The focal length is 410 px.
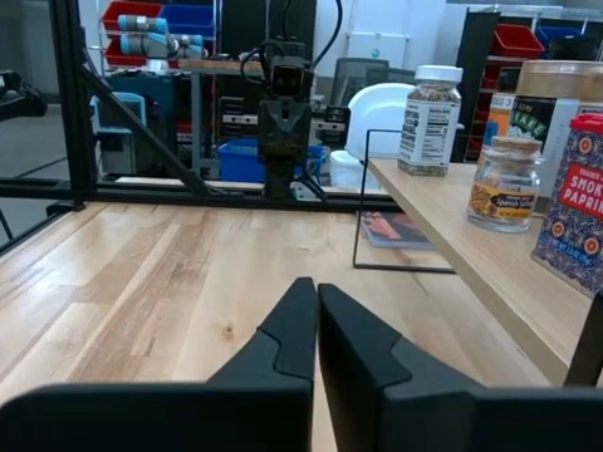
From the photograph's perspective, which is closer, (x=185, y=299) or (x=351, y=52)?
(x=185, y=299)

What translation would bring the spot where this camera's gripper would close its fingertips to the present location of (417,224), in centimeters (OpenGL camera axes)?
(8.3, 2.1, -20.4)

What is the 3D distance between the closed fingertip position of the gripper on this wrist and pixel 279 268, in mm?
429

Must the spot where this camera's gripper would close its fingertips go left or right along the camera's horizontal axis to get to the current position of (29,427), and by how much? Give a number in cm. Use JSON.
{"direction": "left", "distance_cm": 2.8}

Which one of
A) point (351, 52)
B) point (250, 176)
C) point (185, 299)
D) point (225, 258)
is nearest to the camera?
point (185, 299)

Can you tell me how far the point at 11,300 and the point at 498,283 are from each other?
1.503ft

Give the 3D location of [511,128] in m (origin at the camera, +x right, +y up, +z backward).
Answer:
(0.161, 0.075, -0.323)

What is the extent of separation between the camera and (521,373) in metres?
0.373

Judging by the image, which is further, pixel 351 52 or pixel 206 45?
pixel 351 52

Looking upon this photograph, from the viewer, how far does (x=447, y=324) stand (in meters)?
0.440

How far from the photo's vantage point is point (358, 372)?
0.069 metres

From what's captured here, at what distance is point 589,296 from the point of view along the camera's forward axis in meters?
0.203

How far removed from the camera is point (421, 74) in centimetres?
41.2

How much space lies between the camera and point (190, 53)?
2.972 meters

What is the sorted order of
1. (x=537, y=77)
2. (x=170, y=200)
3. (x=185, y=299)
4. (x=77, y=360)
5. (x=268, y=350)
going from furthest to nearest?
(x=170, y=200), (x=185, y=299), (x=77, y=360), (x=537, y=77), (x=268, y=350)

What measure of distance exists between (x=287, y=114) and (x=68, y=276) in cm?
34.6

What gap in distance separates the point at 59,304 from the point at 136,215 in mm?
286

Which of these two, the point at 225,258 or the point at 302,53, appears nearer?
the point at 225,258

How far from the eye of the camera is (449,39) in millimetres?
4735

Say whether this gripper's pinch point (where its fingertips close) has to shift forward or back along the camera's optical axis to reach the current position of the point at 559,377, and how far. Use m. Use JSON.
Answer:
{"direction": "forward", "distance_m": 0.044}

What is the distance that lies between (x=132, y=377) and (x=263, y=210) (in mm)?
459

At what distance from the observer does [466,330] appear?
0.431m

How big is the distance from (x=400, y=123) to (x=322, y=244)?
132.1 cm

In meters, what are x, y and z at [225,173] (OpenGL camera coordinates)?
(-0.413, 0.281, -2.187)

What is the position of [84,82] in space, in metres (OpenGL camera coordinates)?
(-0.366, 0.243, -0.665)

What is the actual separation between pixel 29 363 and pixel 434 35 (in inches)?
205.75

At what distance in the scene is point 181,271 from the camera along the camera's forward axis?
50.3 cm
